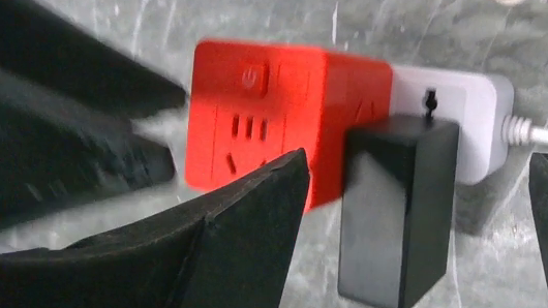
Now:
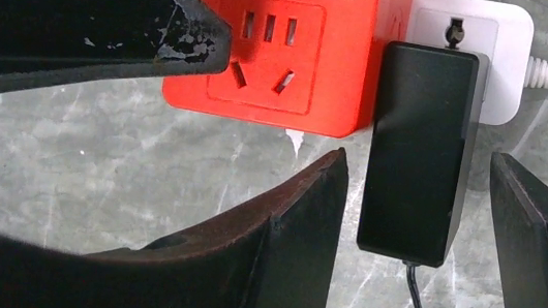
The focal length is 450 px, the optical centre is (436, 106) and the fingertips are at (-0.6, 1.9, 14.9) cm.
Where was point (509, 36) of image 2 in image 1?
[476, 104]
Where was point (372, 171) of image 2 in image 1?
[344, 236]
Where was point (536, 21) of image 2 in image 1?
[515, 79]
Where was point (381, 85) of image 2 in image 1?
[344, 165]
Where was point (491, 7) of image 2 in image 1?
[459, 78]
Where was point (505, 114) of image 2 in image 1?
[478, 173]
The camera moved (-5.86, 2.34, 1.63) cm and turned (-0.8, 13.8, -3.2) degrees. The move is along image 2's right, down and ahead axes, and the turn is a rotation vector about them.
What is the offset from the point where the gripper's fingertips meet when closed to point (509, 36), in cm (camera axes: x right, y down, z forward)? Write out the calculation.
In image 1: (476, 104)
Lens distortion: small
With the camera's turn undone = (476, 104) rotated by (0.8, -13.8, 3.2) degrees = (367, 97)
Shift in x = 367 − 509 = -142 px
Pixels from centre = 367 − 436 = -69 px
Depth = (focal length × move right − pixels from centre × move ahead) ÷ shift = (450 × (-5.86) − (-69) × 1.63) ÷ (-142) = (-2637 − (-112.47)) ÷ (-142) = -2524.53 ÷ (-142) = 17.8 cm
Right of the camera = (x − centre x) × depth ÷ focal length = (509 − 436) × 17.8 ÷ 450 = 2.9 cm
Down from the camera = (y − centre y) × depth ÷ focal length = (36 − 106) × 17.8 ÷ 450 = -2.8 cm
Offset = (right, down, depth) − fingertips = (2.9, -2.8, 17.8) − (-0.6, 1.9, 14.9) = (3.5, -4.7, 2.9) cm
Between the fingers? no
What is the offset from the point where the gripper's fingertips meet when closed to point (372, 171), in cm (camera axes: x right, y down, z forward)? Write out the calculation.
In image 1: (344, 236)
Lens distortion: small
With the camera's turn undone = (344, 236) rotated by (0.8, -13.8, 3.2) degrees = (216, 231)
Shift in x = 216 − 372 = -156 px
Pixels from centre = 216 − 436 = -220 px
Depth = (focal length × move right − pixels from centre × move ahead) ÷ shift = (450 × (-5.86) − (-220) × 1.63) ÷ (-156) = (-2637 − (-358.6)) ÷ (-156) = -2278.4 ÷ (-156) = 14.6 cm
Right of the camera = (x − centre x) × depth ÷ focal length = (372 − 436) × 14.6 ÷ 450 = -2.1 cm
Down from the camera = (y − centre y) × depth ÷ focal length = (171 − 106) × 14.6 ÷ 450 = 2.1 cm
Offset = (right, down, depth) − fingertips = (-2.1, 2.1, 14.6) − (-0.6, 1.9, 14.9) = (-1.5, 0.2, -0.3) cm
Between the fingers? yes
